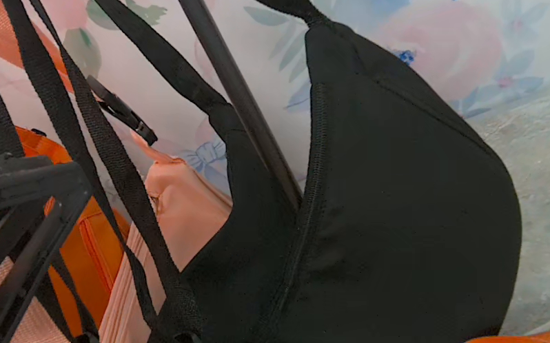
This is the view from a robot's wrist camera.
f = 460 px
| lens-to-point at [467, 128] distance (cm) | 34.4 |
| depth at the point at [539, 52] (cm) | 54.3 |
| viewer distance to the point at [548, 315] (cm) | 39.5 |
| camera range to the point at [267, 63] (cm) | 54.0 |
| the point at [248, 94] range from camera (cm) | 29.2 |
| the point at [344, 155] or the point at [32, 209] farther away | point at [344, 155] |
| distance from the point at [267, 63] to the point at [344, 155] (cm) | 24.9 |
